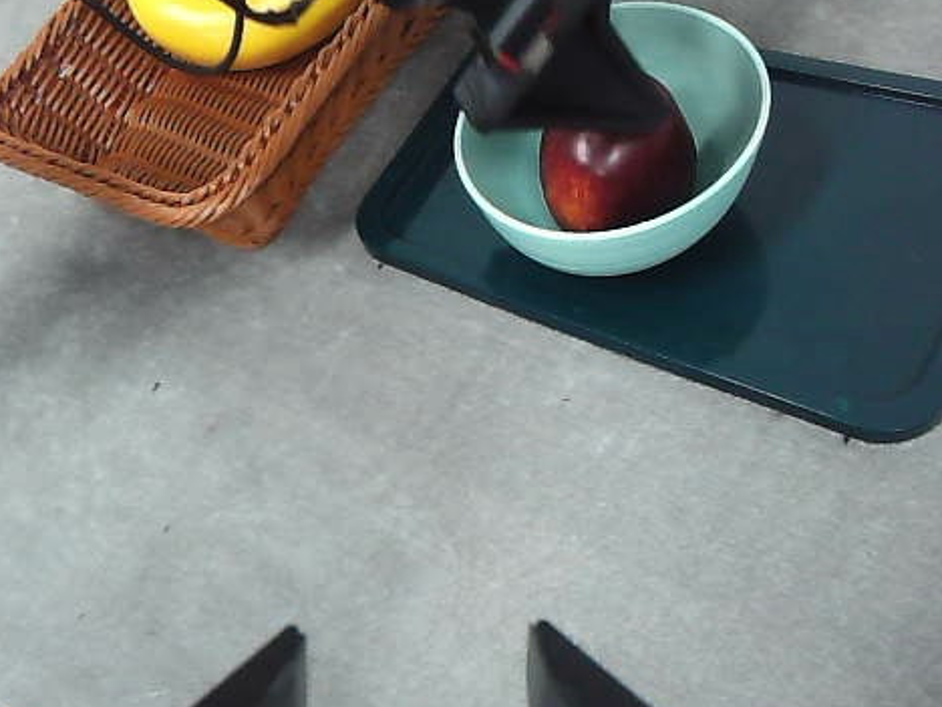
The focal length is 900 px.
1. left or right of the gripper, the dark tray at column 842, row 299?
Right!
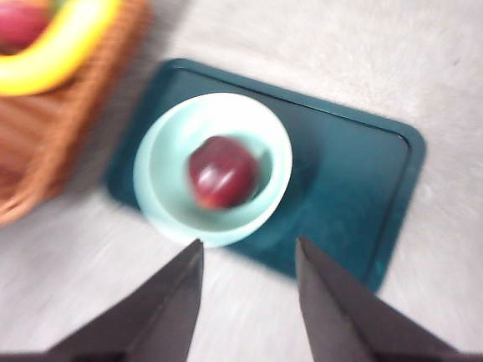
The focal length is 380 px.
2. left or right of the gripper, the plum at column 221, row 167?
Left!
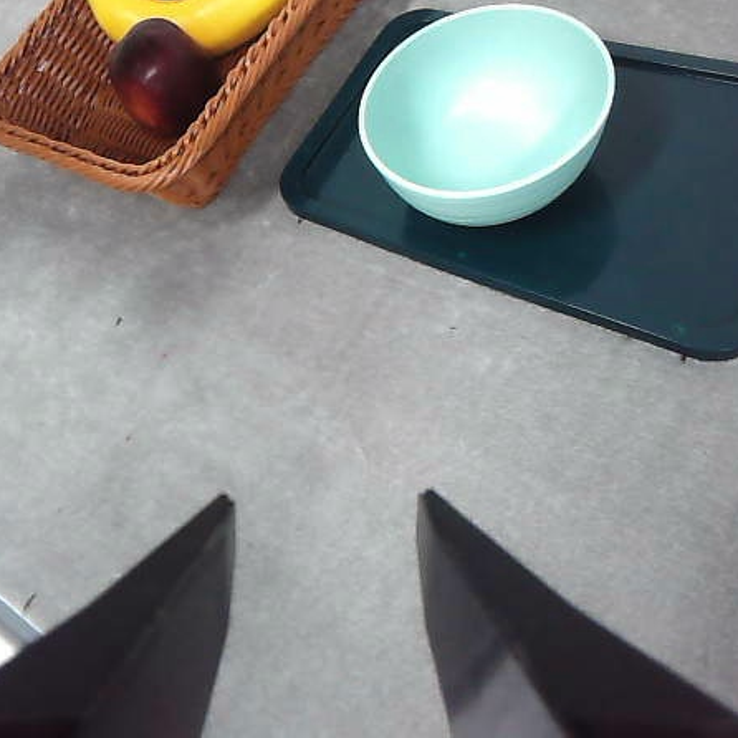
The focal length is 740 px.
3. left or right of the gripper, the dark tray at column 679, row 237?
Right!
